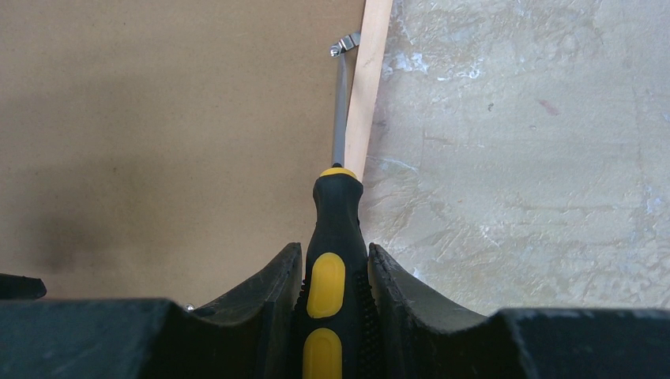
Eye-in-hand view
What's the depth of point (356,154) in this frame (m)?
0.210 m.

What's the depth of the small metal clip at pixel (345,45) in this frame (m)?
0.208 m.

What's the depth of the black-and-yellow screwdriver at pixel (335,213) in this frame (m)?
0.131 m.

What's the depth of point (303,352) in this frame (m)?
0.098 m.

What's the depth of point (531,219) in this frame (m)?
0.229 m.

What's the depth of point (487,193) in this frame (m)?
0.228 m.

